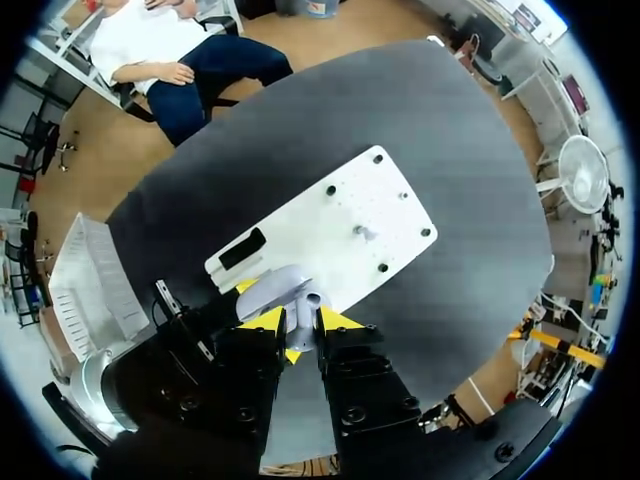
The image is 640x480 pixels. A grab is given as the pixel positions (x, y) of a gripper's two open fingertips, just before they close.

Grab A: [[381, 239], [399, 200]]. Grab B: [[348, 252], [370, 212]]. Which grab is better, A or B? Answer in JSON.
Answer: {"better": "B", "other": "misses"}

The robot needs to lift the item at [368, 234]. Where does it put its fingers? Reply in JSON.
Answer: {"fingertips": [[355, 245], [369, 222]]}

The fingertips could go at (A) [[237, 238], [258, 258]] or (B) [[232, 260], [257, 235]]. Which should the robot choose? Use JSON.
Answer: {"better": "A", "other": "too_narrow"}

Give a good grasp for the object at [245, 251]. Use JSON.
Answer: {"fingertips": [[237, 235], [256, 263]]}

